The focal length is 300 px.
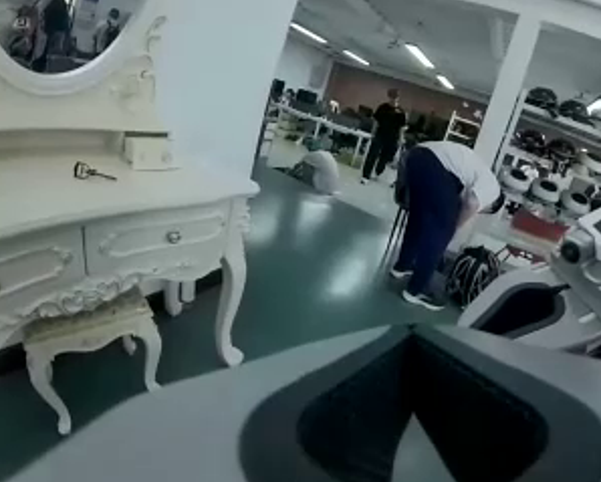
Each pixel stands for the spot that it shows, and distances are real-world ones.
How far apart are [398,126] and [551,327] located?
194.90 inches

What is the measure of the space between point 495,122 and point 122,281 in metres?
2.907

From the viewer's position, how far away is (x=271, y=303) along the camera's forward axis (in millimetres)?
1729

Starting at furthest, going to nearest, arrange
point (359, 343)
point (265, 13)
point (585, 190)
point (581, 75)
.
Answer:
point (581, 75), point (585, 190), point (265, 13), point (359, 343)

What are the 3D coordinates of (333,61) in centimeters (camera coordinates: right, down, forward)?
(43.9, -312.4, 477.3)

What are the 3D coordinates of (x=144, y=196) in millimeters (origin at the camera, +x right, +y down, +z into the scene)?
(-367, -92, 717)

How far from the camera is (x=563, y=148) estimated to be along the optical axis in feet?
6.632

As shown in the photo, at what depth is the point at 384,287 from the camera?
2.108 m

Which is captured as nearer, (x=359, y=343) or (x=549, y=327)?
(x=359, y=343)

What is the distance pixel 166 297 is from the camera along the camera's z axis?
1.390 meters

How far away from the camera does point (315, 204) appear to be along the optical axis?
335.8cm

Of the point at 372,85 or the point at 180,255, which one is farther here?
the point at 372,85

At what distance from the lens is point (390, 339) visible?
10.0 centimetres

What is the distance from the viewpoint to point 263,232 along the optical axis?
2.450 m

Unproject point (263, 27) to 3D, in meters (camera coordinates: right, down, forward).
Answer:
(-0.212, -0.894, 1.146)

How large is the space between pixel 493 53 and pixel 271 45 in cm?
373.9

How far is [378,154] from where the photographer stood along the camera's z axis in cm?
475.1

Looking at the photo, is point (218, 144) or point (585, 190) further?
point (585, 190)

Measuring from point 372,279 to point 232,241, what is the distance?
1.412 m

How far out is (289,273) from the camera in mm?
2040

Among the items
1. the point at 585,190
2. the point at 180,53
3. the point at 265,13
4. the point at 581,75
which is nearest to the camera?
the point at 180,53

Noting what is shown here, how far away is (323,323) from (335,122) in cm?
401.5

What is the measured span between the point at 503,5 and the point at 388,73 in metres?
2.871
